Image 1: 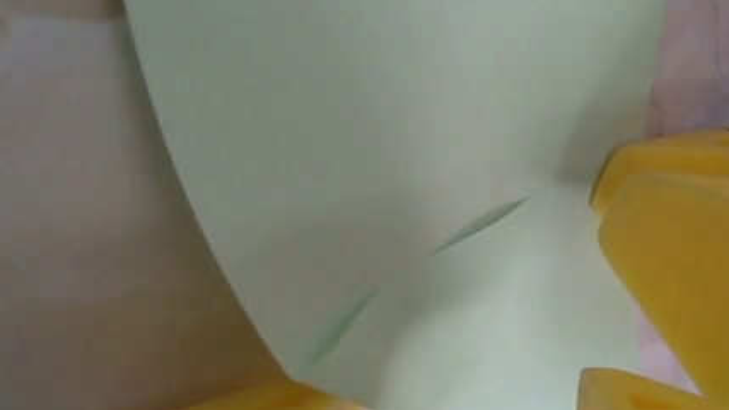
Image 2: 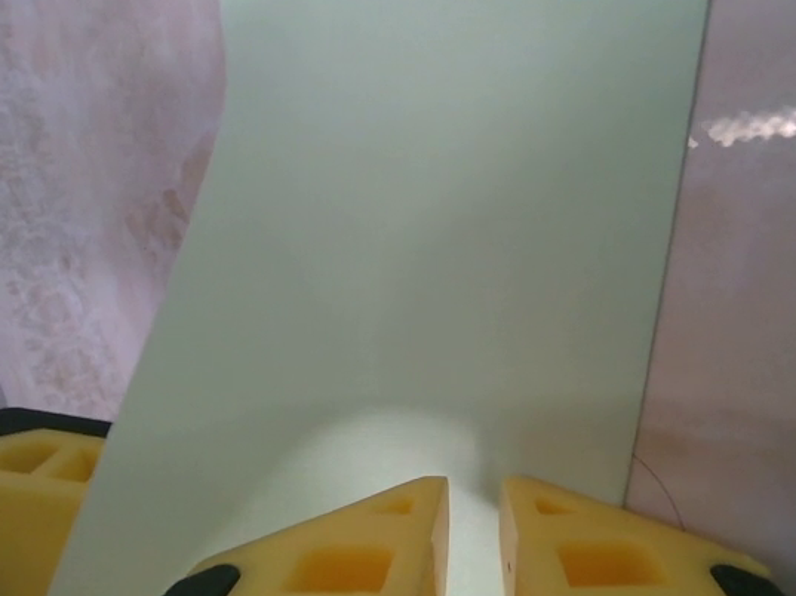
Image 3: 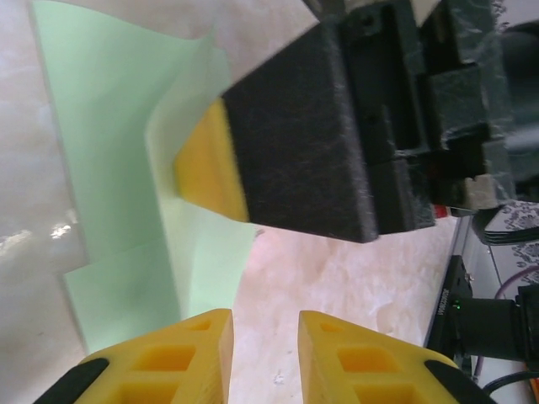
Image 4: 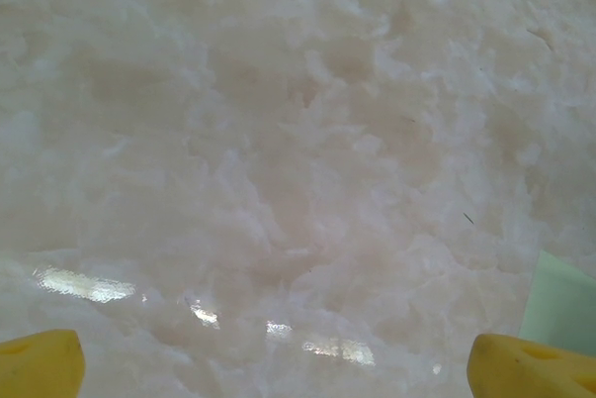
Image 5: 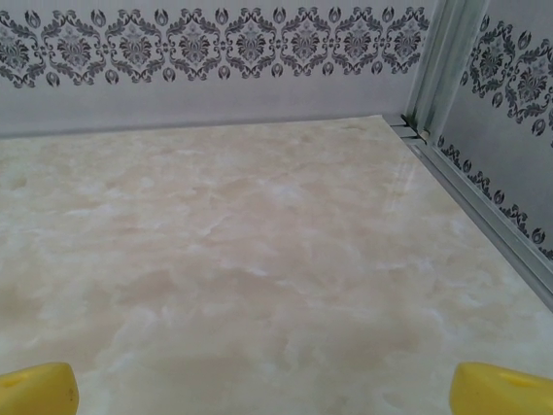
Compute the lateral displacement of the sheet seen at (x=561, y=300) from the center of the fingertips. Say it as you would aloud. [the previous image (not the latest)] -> Right twenty centimetres
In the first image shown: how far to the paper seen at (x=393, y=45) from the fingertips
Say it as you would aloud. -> Five centimetres
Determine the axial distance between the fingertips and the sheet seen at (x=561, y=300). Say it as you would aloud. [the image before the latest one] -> Fifteen centimetres
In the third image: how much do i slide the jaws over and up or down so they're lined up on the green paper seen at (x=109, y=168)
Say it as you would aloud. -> Left six centimetres and up three centimetres
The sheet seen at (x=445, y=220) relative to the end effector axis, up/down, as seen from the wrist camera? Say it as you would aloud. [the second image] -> Up four centimetres
